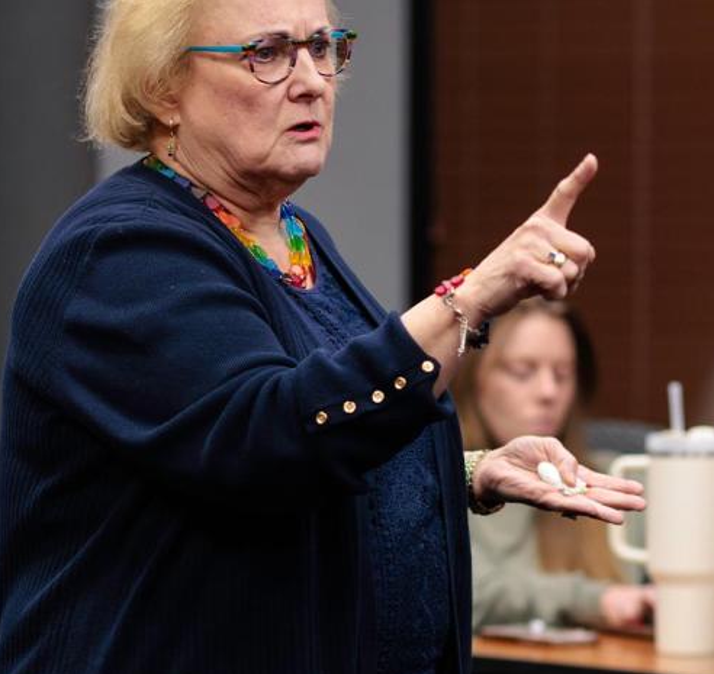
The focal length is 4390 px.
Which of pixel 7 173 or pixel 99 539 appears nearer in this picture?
pixel 99 539

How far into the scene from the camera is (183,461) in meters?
3.33

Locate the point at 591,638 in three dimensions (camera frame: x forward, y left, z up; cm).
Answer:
(603, -32, -41)

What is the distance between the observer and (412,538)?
3755 mm

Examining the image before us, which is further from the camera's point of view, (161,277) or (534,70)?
(534,70)

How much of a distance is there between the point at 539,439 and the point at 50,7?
15.4 ft

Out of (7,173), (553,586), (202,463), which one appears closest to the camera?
(202,463)

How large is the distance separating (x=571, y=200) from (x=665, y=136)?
224 inches

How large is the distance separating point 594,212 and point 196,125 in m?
5.43

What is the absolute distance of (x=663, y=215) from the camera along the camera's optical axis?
29.9ft

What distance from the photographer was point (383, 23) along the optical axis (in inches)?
361

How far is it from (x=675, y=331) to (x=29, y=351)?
5633 millimetres

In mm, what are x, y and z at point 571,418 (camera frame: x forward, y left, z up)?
(6751, -329, -125)

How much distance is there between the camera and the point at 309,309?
3845 millimetres

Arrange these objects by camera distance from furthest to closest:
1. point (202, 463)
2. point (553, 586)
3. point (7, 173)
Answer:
point (7, 173) → point (553, 586) → point (202, 463)

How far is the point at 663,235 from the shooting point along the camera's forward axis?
29.9 feet

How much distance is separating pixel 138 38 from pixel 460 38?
18.2ft

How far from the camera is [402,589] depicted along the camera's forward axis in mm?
3727

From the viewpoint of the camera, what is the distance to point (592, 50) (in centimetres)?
918

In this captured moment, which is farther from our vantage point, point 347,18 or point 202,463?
point 347,18

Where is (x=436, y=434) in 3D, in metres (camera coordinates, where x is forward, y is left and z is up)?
(3.87, -0.07, -0.09)

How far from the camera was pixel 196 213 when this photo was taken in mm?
3680

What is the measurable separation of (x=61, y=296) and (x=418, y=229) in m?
5.78
